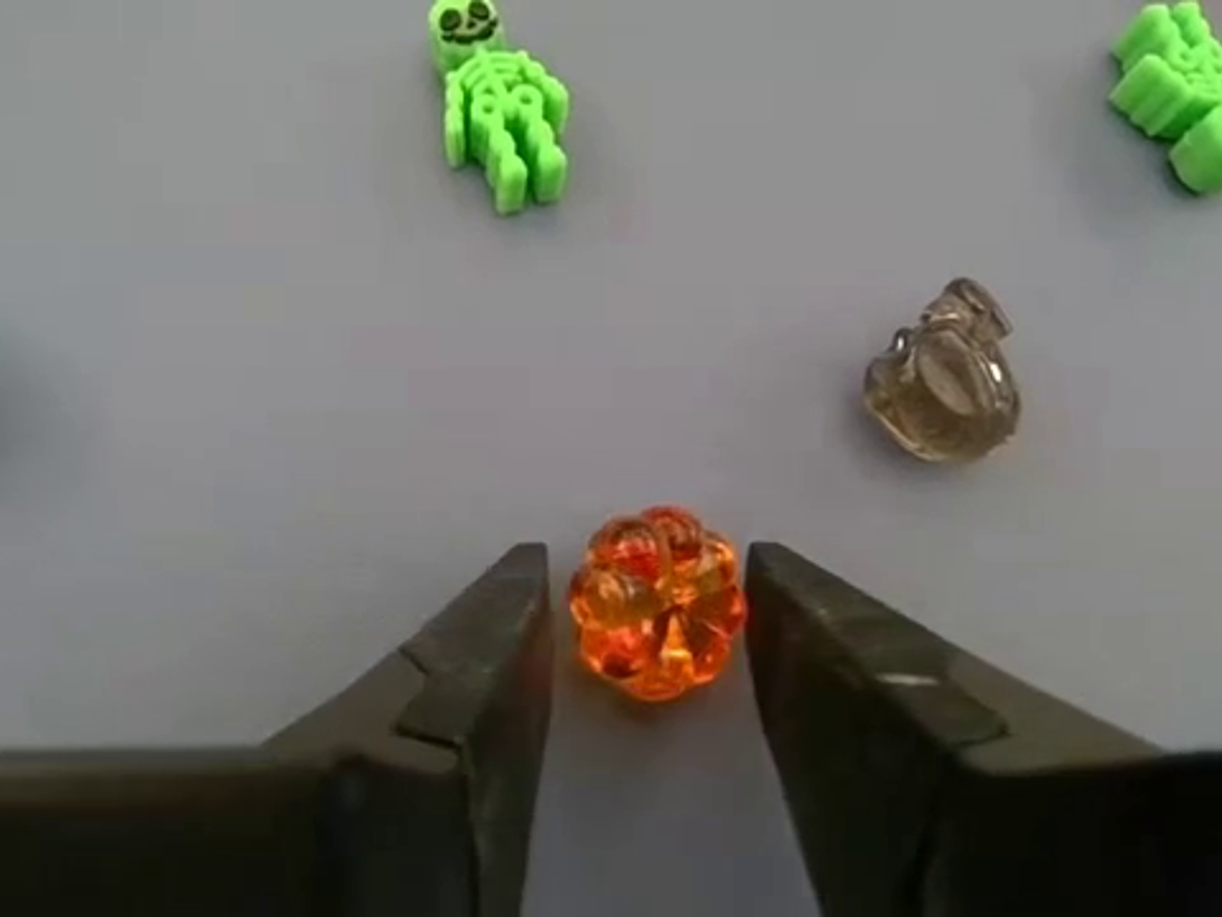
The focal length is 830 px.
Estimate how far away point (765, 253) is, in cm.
13.1
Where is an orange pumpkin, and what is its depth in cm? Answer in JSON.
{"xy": [653, 604], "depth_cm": 10.0}
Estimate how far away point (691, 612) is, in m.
0.10
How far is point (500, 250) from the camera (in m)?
0.13
